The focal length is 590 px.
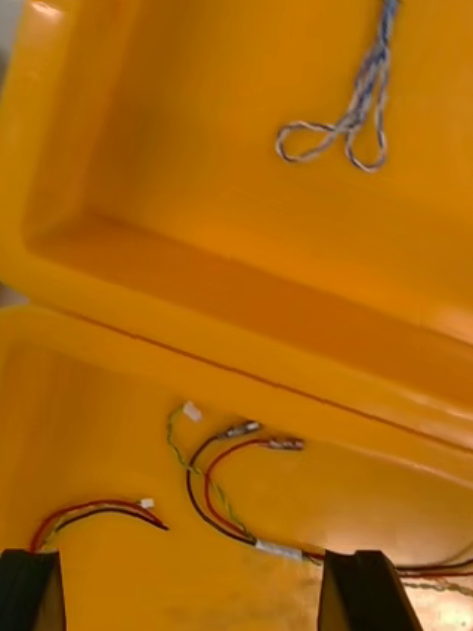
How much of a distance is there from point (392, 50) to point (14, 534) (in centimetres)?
29.5

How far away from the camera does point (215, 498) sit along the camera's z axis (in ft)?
0.974

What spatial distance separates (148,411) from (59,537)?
0.091m

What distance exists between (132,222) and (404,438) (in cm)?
13.9

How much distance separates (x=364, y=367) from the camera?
209 mm

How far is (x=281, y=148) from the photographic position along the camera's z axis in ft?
0.780

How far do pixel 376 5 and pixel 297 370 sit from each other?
0.466 feet

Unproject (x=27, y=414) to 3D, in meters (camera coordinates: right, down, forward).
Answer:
(-0.102, 0.048, 0.281)

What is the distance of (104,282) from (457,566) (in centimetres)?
23.7

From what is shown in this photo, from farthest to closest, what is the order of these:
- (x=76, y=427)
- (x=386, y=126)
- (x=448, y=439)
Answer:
(x=76, y=427)
(x=386, y=126)
(x=448, y=439)

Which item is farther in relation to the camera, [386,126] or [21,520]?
[21,520]

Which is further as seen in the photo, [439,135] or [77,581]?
[77,581]

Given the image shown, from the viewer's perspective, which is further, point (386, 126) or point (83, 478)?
point (83, 478)

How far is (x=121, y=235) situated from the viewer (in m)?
0.238

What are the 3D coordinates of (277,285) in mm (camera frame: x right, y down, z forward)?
(17, -13, 252)

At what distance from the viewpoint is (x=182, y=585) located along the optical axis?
12.48 inches

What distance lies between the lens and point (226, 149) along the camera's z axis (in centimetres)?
24.0

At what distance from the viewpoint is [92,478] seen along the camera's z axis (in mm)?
295

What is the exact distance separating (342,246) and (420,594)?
0.193 metres

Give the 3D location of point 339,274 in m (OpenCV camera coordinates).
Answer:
(0.044, -0.018, 0.258)

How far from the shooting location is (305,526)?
303 mm

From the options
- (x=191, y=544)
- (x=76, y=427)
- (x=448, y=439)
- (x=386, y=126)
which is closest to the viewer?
(x=448, y=439)

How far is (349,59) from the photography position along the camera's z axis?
22.7 cm
